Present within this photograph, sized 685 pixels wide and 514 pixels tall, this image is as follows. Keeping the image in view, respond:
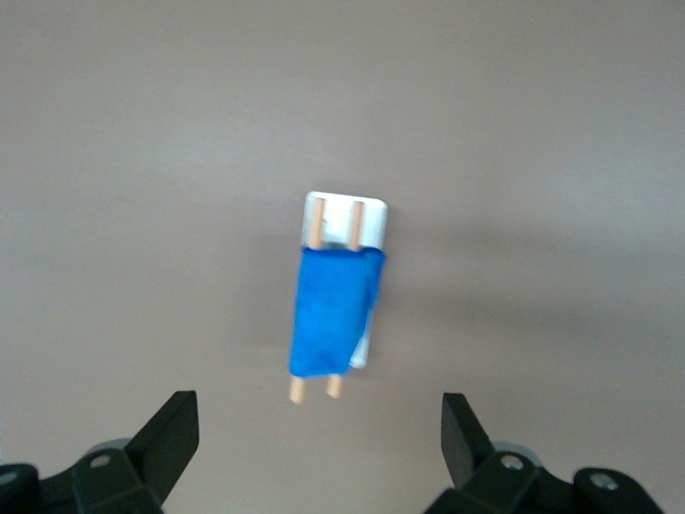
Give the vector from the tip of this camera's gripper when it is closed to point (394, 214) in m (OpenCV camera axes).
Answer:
(0.078, -0.127, 0.412)

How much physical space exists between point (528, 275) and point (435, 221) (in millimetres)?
149

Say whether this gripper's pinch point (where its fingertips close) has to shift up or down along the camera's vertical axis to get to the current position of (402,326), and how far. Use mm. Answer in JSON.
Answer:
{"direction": "down", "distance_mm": 30}

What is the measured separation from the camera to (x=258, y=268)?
23.87 inches

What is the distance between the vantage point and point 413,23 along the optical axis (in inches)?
21.20

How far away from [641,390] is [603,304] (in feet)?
0.449

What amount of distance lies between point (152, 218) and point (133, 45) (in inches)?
9.56

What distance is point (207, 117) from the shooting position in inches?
22.89

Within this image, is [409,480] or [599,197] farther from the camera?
[409,480]

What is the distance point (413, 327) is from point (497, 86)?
1.127 ft

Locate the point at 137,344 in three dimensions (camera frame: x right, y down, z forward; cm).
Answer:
(-32.4, 12.9, 64.2)

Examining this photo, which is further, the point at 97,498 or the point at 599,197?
the point at 599,197

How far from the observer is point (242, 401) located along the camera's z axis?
2.097 feet

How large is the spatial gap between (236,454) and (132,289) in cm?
30.5

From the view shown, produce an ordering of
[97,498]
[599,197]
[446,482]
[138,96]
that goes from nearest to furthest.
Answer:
[97,498] < [599,197] < [138,96] < [446,482]

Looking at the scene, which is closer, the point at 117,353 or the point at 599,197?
the point at 599,197

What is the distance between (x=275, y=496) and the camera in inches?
25.86

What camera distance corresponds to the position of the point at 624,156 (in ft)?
1.759

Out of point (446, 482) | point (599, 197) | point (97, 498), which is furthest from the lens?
point (446, 482)

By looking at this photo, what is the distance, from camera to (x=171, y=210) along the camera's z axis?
0.606 m

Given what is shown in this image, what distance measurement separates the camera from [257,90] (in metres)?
0.569

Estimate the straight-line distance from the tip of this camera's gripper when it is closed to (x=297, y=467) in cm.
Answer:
55.2

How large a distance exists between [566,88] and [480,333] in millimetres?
344

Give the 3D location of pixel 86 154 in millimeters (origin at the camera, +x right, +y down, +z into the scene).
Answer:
(-383, -157, 606)

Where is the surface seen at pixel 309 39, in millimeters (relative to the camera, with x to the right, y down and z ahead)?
(-48, -299, 553)

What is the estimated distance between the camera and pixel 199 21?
56.4 cm

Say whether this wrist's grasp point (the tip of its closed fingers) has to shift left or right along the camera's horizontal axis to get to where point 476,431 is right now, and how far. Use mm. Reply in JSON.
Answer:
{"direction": "right", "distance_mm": 49}
